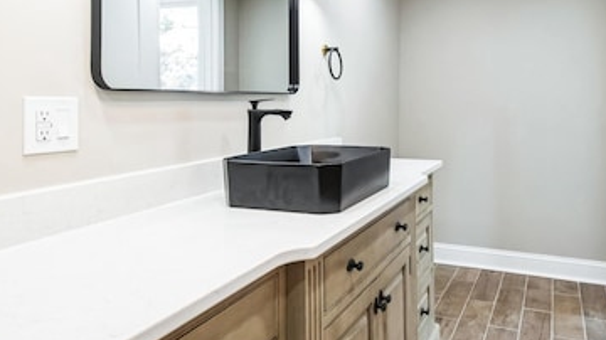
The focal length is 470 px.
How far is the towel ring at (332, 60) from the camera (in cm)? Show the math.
Edges: (327, 44), (339, 79)
Actual span ≈ 19.8 cm
Span in pixels = √((339 − 327)² + (79 − 44)²) = 37 px
Distance from the camera = focal length × actual span / span in pixels = 470 × 19.8 / 37 = 251.5 cm
